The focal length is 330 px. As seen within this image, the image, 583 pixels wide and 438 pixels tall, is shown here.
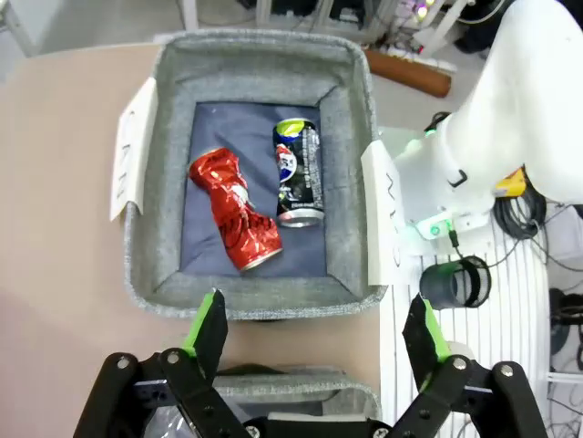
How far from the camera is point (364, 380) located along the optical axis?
34.0cm

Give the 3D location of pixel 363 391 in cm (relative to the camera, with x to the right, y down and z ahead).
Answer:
(6.1, 14.1, 25.0)

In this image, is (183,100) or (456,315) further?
(456,315)

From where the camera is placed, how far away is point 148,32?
1367 mm

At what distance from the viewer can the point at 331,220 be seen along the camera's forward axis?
0.361 metres

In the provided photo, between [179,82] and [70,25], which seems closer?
[179,82]

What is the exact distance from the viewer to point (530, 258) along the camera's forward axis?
0.525 meters

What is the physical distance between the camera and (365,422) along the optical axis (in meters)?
0.075

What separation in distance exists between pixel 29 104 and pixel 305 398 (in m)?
0.586

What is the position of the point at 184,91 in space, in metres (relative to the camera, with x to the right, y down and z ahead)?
(-0.126, -0.155, 0.354)

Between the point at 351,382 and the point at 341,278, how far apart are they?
0.113 meters

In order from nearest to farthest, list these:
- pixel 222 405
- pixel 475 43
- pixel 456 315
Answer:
1. pixel 222 405
2. pixel 456 315
3. pixel 475 43

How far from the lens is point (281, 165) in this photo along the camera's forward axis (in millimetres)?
370

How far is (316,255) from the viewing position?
361mm

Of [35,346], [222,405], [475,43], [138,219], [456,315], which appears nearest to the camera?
[222,405]

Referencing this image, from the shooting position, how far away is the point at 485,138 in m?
0.311

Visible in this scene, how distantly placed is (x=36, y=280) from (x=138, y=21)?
1620 mm

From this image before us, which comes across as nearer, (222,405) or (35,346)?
(222,405)

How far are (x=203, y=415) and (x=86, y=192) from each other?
395mm

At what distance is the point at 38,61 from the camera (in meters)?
0.423

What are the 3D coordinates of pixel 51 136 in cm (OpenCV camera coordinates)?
(-35.7, -13.0, 38.8)

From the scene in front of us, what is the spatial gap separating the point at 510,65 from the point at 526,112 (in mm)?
46

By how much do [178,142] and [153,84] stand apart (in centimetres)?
8.6
